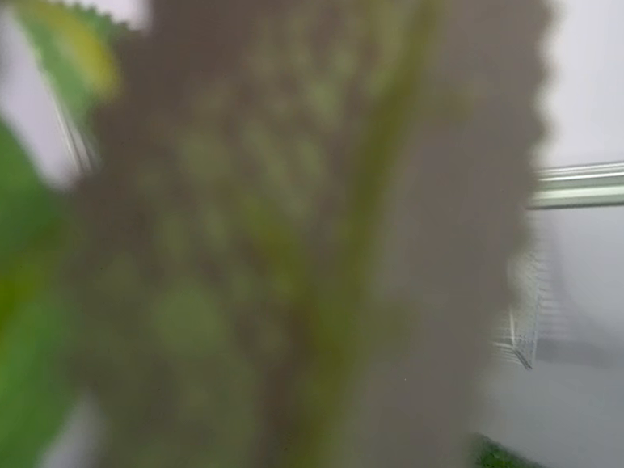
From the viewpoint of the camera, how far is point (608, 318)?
66.1 cm

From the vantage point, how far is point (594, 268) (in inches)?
25.45

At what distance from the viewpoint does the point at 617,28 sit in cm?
53.9

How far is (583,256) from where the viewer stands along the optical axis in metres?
0.65

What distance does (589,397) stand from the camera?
0.71 metres

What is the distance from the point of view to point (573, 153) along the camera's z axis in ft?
1.98

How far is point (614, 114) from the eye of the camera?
1.872ft
